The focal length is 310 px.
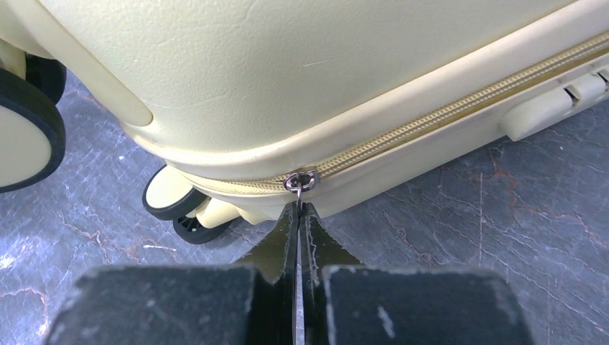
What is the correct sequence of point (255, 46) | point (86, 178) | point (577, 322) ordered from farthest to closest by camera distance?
point (86, 178) > point (577, 322) > point (255, 46)

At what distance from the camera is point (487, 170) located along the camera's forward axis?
22.6cm

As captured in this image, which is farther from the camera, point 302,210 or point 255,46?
point 302,210

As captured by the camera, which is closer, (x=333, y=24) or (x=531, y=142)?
(x=333, y=24)

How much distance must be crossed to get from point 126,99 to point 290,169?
0.06 m

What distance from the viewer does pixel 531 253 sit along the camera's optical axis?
197mm

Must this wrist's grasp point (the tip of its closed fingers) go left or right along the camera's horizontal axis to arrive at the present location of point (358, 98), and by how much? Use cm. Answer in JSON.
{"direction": "right", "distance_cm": 2.1}

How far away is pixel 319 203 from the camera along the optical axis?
15.9 centimetres

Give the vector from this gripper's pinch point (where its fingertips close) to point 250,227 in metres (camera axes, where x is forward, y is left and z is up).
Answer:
(0.103, 0.041, -0.027)

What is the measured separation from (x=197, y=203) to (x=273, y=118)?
0.13 metres

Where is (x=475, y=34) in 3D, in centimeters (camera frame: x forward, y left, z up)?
(10.2, -5.7, 4.6)

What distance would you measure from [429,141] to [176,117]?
108 mm

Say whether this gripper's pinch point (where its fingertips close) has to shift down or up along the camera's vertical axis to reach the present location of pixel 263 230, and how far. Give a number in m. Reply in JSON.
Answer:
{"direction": "down", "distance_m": 0.029}

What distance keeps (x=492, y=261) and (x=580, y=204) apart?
0.07 m

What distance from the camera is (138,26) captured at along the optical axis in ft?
0.25

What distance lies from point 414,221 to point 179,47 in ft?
0.64

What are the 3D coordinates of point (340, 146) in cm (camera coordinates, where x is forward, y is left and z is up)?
(12.0, -1.4, 1.0)

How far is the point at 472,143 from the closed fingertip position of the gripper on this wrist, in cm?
10.2

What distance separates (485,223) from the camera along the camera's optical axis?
0.21m

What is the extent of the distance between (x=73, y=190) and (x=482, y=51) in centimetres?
37.2

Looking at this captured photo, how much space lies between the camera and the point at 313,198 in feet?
0.49

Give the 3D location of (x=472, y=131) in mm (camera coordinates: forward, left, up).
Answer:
(154, -85, 21)

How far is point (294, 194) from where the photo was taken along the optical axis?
5.29 inches

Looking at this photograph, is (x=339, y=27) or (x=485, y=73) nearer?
(x=339, y=27)

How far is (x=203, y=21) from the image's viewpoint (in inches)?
3.04

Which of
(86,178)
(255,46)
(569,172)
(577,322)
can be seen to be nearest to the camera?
(255,46)

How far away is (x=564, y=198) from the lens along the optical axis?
0.677ft
